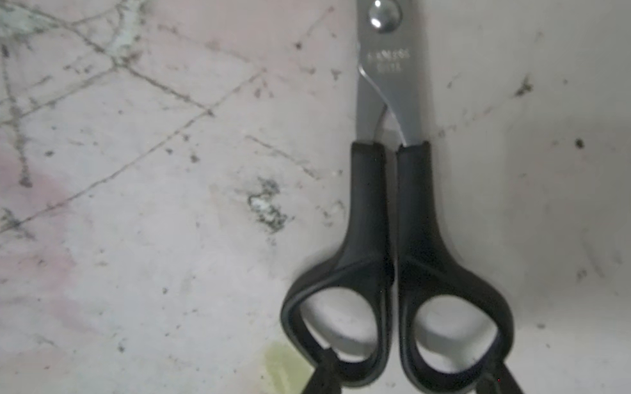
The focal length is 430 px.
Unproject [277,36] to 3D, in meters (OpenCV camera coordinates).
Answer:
(-0.007, -0.030, 0.087)

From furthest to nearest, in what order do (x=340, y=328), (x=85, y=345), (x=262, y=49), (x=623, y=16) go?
(x=85, y=345), (x=340, y=328), (x=262, y=49), (x=623, y=16)

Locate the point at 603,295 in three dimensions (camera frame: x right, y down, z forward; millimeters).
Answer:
(69, 22, 95)

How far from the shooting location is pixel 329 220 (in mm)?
103

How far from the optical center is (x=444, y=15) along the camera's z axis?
76 millimetres

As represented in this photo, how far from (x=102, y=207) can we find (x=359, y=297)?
6.5cm

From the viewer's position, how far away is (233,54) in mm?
91

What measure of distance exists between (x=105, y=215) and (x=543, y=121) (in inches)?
4.10

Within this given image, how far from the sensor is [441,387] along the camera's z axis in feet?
0.373

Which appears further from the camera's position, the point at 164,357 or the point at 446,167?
the point at 164,357

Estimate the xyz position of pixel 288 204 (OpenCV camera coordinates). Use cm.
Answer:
(-0.5, 0.1, 10.4)

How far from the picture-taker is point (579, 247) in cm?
9.1

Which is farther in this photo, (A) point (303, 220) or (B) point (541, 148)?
(A) point (303, 220)

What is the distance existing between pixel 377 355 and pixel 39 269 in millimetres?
90

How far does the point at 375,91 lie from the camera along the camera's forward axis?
0.284ft

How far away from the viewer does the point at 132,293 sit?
12.8 cm

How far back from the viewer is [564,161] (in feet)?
0.272

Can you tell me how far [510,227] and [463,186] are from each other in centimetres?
1.5

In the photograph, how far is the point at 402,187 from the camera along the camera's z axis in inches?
3.60

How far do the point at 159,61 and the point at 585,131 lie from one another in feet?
0.295

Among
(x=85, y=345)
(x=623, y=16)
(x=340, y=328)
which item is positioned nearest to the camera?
(x=623, y=16)

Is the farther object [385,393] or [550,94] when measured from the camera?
[385,393]

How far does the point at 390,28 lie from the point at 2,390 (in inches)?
6.05
